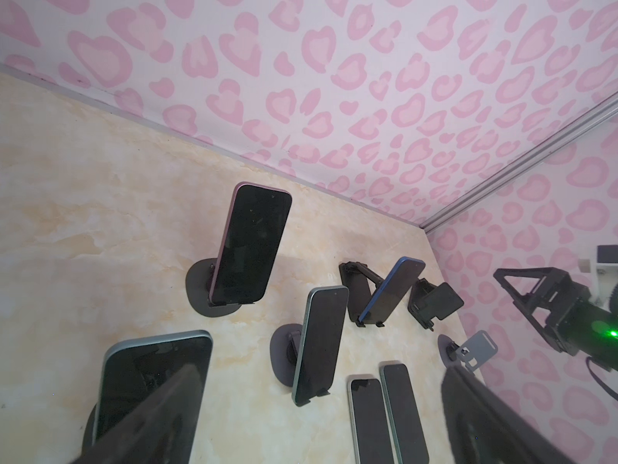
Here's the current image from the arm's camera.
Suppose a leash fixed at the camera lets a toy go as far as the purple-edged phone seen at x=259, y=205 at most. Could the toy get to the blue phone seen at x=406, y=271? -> no
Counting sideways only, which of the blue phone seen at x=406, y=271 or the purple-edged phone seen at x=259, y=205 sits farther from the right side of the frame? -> the purple-edged phone
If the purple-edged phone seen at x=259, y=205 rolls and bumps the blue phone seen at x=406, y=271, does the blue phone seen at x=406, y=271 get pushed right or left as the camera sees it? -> right
